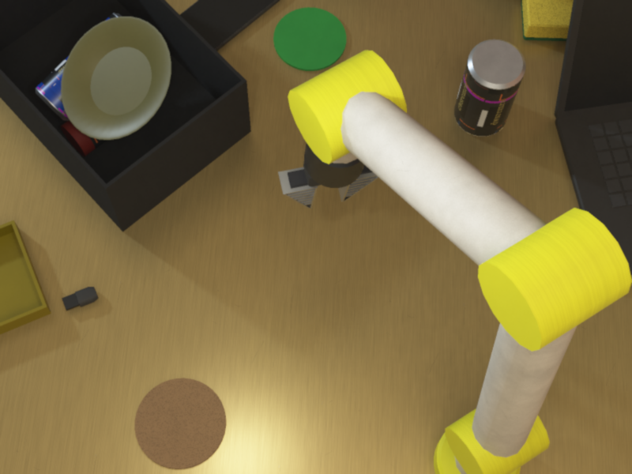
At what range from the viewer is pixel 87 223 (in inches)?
48.78

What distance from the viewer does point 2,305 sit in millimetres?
1196

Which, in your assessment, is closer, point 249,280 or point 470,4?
point 249,280

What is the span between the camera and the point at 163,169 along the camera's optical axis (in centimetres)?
119.1

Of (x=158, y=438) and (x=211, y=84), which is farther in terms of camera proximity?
(x=211, y=84)

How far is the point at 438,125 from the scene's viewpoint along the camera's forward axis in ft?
4.257

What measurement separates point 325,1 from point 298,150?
8.62 inches

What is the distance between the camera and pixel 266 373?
1174 mm

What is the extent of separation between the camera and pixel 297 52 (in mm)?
1329

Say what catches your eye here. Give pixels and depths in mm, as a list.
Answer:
- plug (80, 298): 1191 mm
- can (489, 87): 1183 mm

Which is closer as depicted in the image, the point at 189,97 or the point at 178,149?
the point at 178,149

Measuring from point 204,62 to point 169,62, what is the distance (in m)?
0.088

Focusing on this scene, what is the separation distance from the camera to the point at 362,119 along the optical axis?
82.0 cm

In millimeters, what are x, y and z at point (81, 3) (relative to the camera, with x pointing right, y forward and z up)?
(-302, 1353, 301)

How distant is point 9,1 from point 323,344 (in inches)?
22.07

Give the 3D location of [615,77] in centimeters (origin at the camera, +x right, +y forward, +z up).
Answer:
(35.9, 125.7, 19.1)

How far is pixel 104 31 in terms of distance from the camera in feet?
3.945

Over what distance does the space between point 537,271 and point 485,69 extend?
0.564 meters
